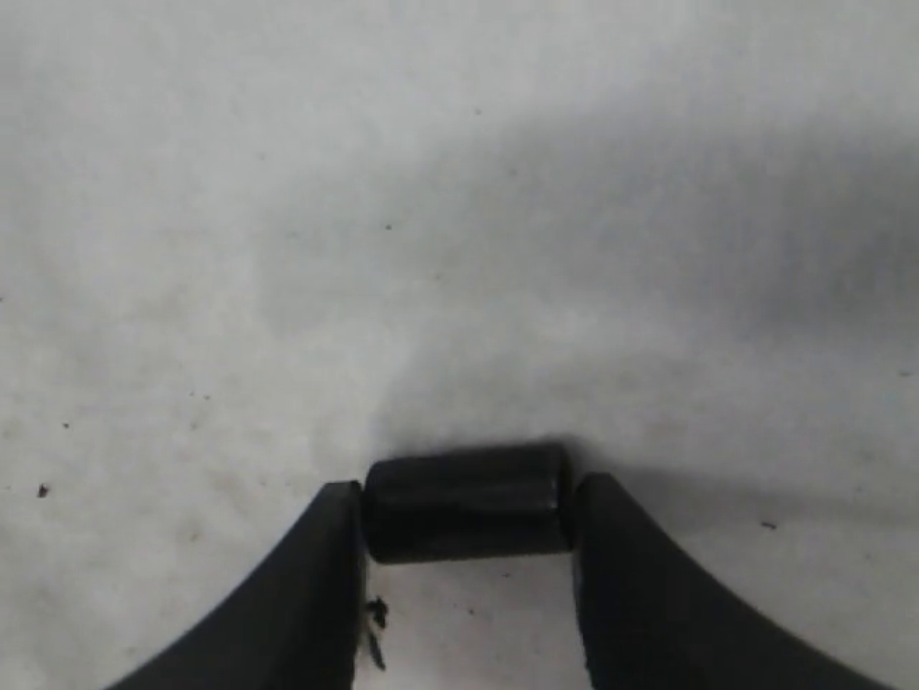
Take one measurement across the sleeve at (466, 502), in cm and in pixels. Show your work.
Real size ≈ 1.7 cm
Opposite edges: (463, 451), (471, 558)
Size in the image = √((471 - 463)² + (558 - 451)²) = 107 px
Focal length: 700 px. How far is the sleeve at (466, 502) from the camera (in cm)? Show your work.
Depth = focal length · real size / size in the image = 700 · 1.7 / 107 = 11.1 cm
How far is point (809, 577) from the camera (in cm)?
12.1
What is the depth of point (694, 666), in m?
0.067
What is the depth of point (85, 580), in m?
0.146
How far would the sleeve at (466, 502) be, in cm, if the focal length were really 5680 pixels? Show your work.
Depth = focal length · real size / size in the image = 5680 · 1.7 / 107 = 90.2 cm
